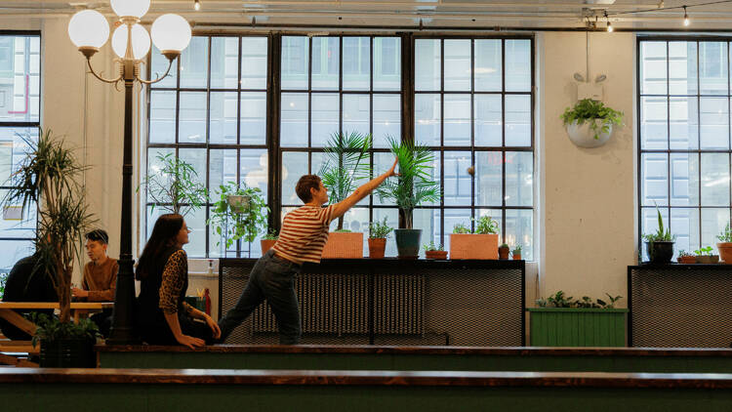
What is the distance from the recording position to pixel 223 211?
7406mm

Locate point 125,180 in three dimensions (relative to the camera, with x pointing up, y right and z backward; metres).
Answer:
(0.16, -1.49, -4.48)

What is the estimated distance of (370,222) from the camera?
781 centimetres

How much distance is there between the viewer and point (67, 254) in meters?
4.66

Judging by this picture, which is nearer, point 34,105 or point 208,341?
point 208,341

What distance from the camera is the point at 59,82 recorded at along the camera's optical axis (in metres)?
7.41

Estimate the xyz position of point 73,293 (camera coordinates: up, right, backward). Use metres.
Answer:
(-0.64, -2.14, -5.28)

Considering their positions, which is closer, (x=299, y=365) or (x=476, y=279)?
(x=299, y=365)

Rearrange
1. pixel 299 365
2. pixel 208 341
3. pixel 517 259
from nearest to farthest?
pixel 299 365 < pixel 208 341 < pixel 517 259

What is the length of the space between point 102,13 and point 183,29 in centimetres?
288

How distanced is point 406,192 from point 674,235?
297 centimetres

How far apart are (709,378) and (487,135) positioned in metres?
5.45

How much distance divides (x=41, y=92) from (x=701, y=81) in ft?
23.1

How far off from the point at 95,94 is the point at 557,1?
4.76m

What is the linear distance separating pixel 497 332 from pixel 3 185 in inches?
215

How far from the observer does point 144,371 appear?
8.80 ft

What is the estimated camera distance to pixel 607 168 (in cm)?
747

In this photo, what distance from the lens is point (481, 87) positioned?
787cm

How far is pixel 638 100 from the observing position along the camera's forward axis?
7844 mm

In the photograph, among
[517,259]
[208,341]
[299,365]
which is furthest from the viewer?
[517,259]

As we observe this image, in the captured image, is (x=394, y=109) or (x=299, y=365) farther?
(x=394, y=109)

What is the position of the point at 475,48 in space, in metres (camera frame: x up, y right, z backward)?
(1.72, 1.20, -7.88)

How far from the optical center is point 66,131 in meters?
7.38
